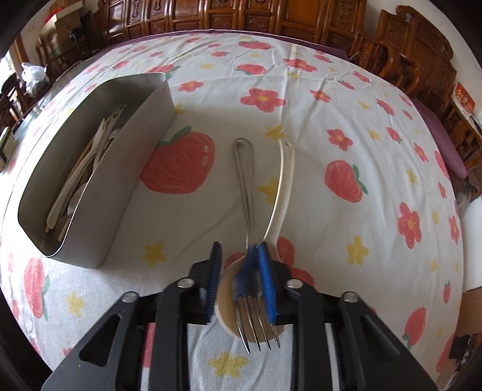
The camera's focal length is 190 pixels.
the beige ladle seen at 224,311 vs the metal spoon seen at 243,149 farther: The metal spoon.
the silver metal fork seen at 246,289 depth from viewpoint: 106 millimeters.
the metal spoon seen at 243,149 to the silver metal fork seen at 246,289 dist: 127 millimeters.
